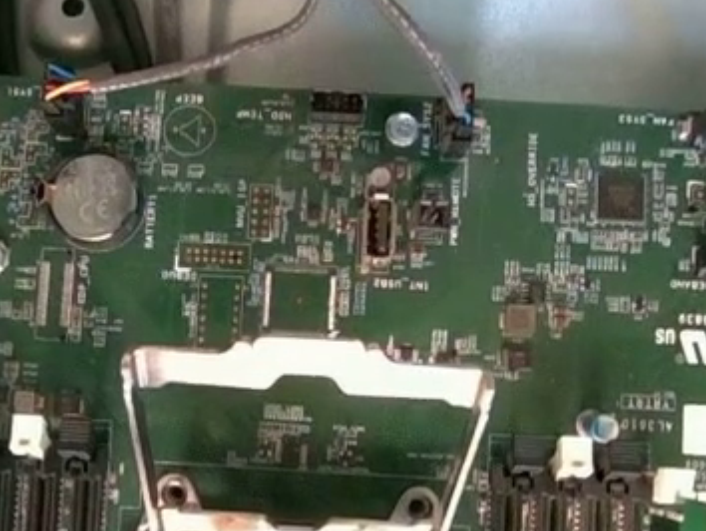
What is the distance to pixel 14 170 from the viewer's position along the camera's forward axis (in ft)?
0.604

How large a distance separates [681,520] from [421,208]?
84 millimetres

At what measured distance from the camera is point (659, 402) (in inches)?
7.28

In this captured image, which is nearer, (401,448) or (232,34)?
(401,448)

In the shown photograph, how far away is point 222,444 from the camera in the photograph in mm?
176

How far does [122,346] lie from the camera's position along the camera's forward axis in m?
0.178

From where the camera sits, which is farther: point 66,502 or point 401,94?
point 401,94

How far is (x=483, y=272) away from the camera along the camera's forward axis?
18.7cm

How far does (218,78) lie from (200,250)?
0.162ft

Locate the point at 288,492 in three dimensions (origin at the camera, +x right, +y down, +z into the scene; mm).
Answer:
(-15, 51, 175)

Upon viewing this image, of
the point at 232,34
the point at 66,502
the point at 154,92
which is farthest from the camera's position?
the point at 232,34

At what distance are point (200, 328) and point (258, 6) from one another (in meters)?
0.088

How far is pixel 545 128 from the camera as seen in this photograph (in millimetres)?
195

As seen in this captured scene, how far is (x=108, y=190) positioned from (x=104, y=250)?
0.55 inches

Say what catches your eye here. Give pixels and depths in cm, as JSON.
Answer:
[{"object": "cover", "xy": [304, 368], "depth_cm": 12.6}]

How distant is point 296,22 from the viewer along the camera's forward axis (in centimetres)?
17.7

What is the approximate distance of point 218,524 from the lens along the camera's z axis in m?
0.161

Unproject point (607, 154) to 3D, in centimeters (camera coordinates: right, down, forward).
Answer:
(5.9, -2.5, 19.5)
